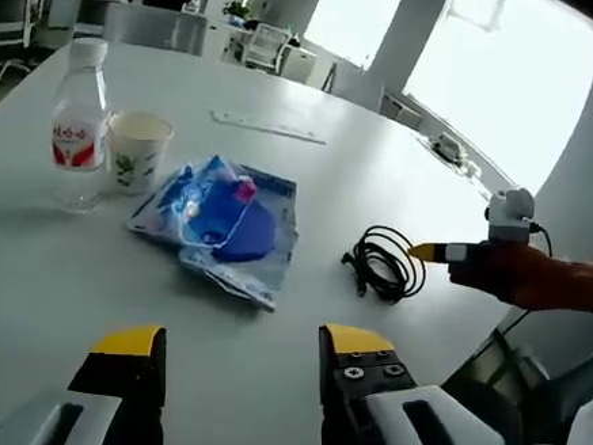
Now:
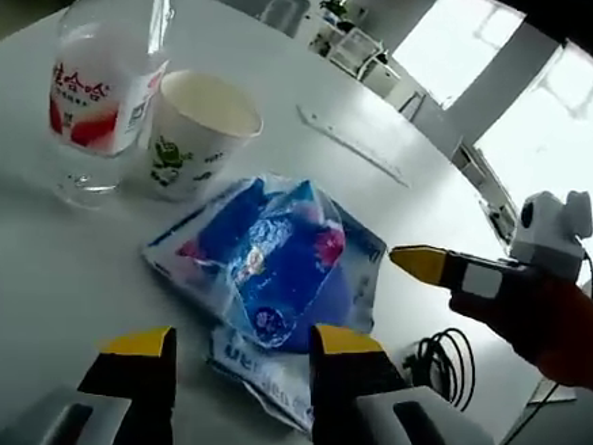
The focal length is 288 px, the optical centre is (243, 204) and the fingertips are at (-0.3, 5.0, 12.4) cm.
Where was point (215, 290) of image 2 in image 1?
[172, 225]
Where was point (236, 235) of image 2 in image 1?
[177, 199]
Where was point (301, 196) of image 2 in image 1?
[215, 166]
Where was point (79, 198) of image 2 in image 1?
[78, 206]
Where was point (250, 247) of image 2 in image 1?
[187, 202]
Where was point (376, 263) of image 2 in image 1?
[292, 198]
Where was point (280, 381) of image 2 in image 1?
[233, 275]
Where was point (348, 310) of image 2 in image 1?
[275, 230]
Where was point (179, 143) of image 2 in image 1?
[128, 154]
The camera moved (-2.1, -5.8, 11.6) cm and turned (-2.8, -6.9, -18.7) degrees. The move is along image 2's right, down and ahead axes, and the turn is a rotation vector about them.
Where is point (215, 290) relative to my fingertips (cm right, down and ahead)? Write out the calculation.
In image 1: (172, 225)
Lens distortion: small
With the camera's turn undone = (172, 225) rotated by (2.8, 6.9, 18.7) degrees = (207, 193)
Shift in y = 193 - 290 = -97 px
Pixels from centre = 193 - 204 = -11 px
Depth = (focal length * move down - pixels from centre * move ahead) / shift = (288 * (-5.8) - (-11) * 11.6) / (-97) = (-1670.4 - (-127.6)) / (-97) = -1542.8 / (-97) = 15.9 cm
Right of the camera: about -1.6 cm
Down from the camera: about 5.0 cm
Offset = (right, down, depth) - fingertips = (-1.6, 5.0, 15.9) - (-0.3, 5.0, 12.4) = (-1.3, 0.0, 3.5) cm
Is that point where the fingertips would close? no
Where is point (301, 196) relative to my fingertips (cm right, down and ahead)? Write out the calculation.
In image 1: (215, 166)
Lens distortion: small
With the camera's turn undone = (215, 166) rotated by (2.8, 6.9, 18.7) degrees = (265, 150)
Shift in y = 150 - 196 = -46 px
Pixels from centre = 150 - 204 = -54 px
Depth = (focal length * move down - pixels from centre * move ahead) / shift = (288 * (-5.8) - (-54) * 11.6) / (-46) = (-1670.4 - (-626.4)) / (-46) = -1044 / (-46) = 22.7 cm
Right of the camera: about 4.7 cm
Down from the camera: about -0.6 cm
Offset = (right, down, depth) - fingertips = (4.7, -0.6, 22.7) - (-0.3, 5.0, 12.4) = (5.0, -5.6, 10.3) cm
Is that point where the fingertips would close? no
